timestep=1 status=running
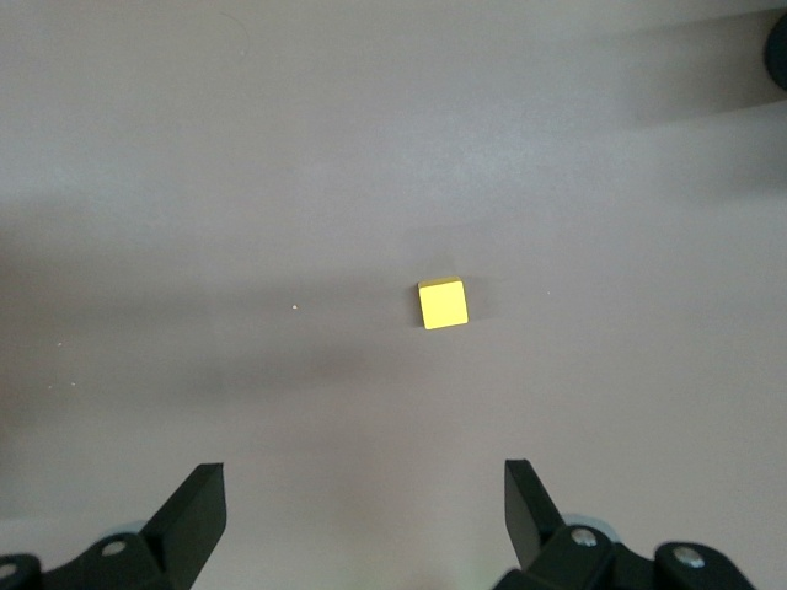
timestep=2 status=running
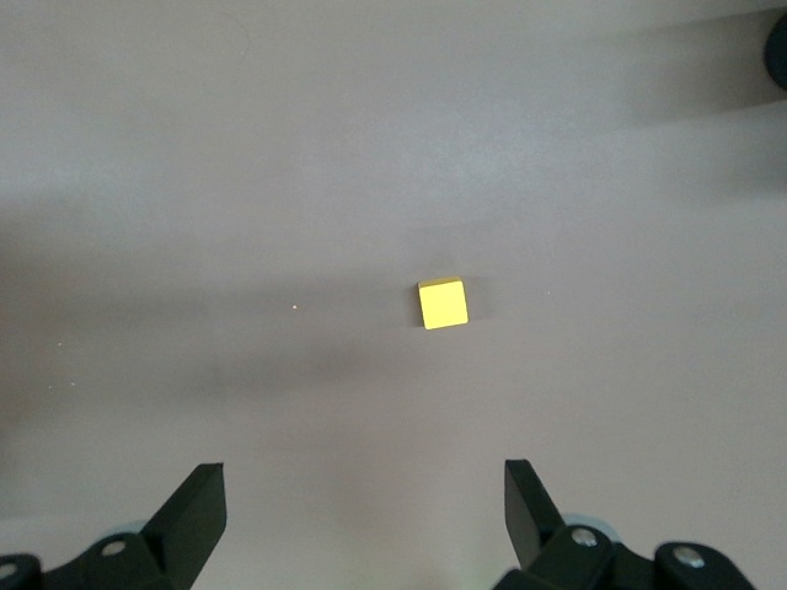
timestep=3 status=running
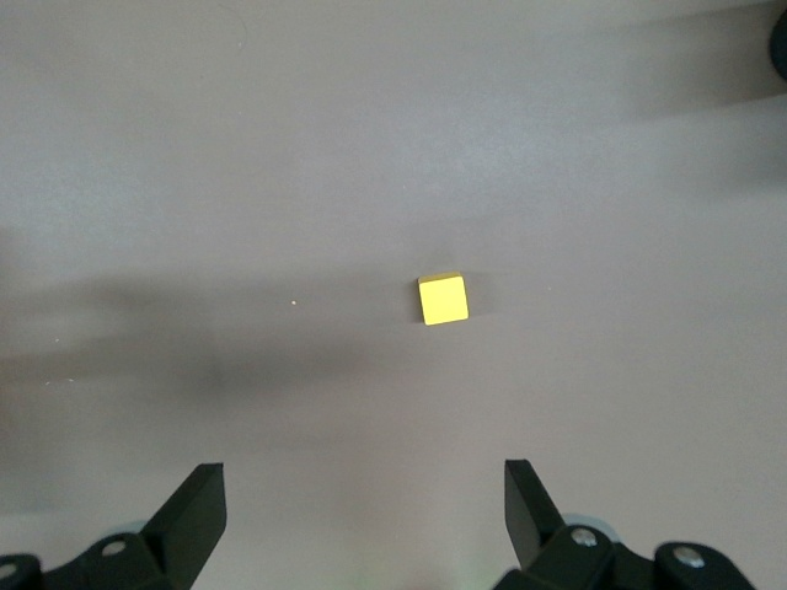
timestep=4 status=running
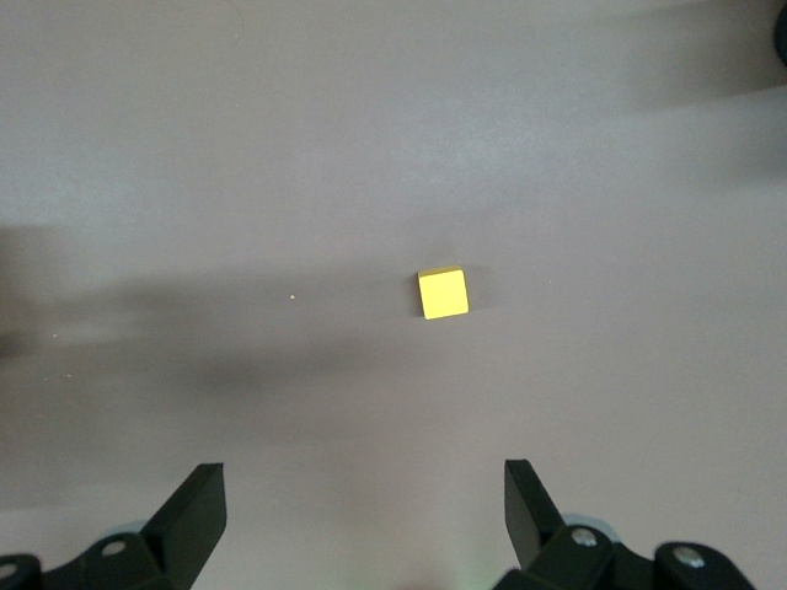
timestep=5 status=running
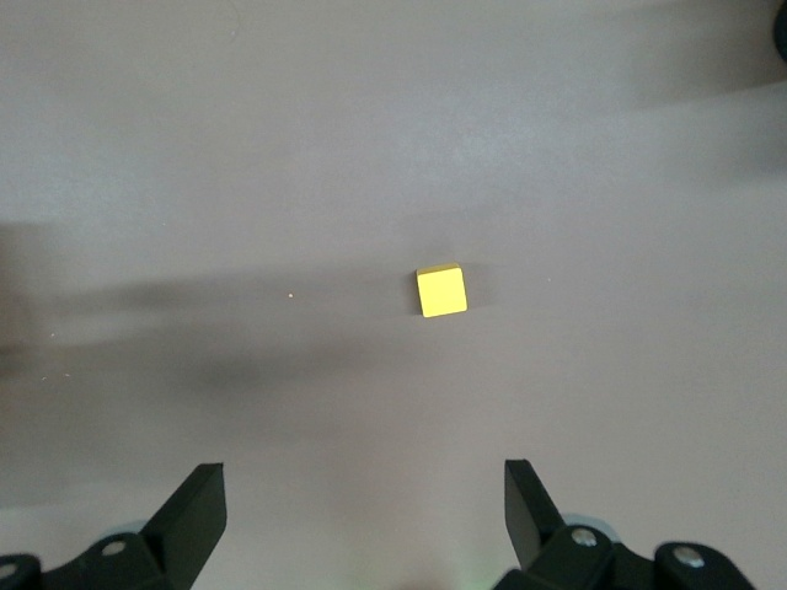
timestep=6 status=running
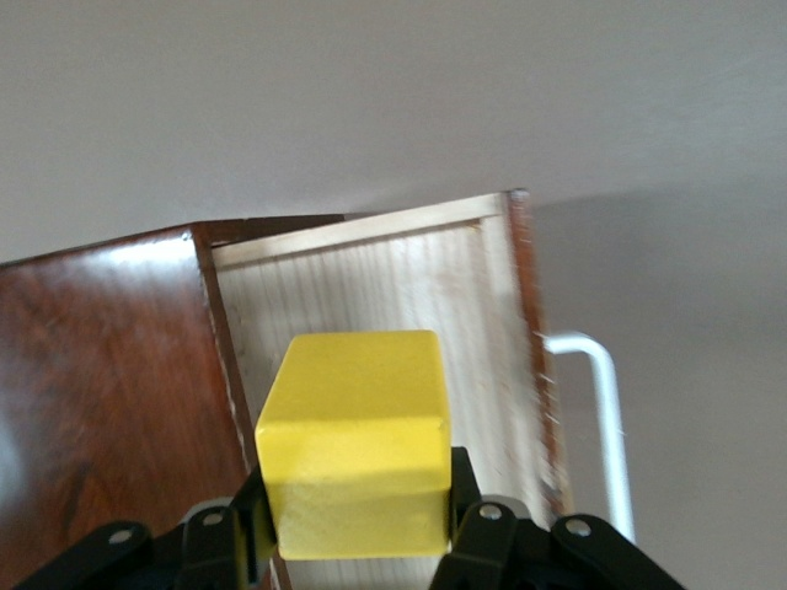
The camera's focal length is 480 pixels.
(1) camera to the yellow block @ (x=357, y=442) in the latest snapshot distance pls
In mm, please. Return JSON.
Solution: {"result_mm": 125}
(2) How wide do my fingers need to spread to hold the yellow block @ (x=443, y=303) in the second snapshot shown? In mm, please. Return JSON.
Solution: {"result_mm": 53}
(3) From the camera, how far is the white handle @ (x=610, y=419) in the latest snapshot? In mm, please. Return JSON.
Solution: {"result_mm": 382}
